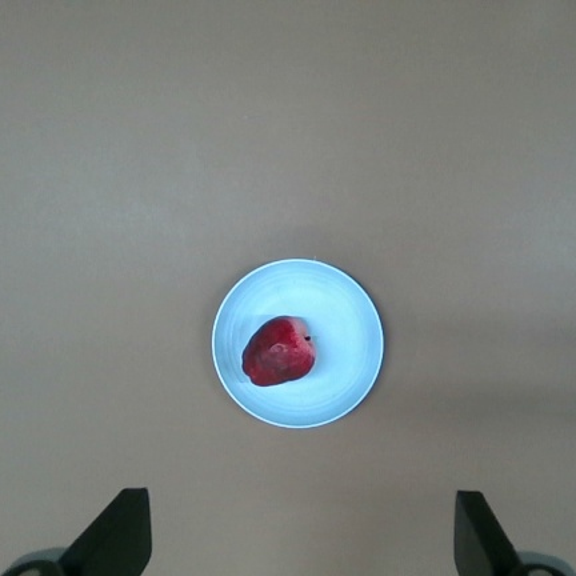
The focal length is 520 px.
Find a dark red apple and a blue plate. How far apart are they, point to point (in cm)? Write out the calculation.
Dark red apple: pixel (282, 351), depth ≈ 55.8 cm
Blue plate: pixel (346, 362), depth ≈ 61.7 cm
Offset in the image plane ≈ 7.2 cm
Depth offset = 61.7 - 55.8 = 5.9 cm
Total distance = sqrt(offset in the image plane^2 + depth offset^2) = sqrt(7.2^2 + 5.9^2) = 9.3 cm
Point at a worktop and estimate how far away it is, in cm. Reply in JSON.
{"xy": [63, 175], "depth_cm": 59.9}
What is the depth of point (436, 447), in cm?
64.2
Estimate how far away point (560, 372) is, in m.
0.631
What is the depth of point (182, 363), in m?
0.627
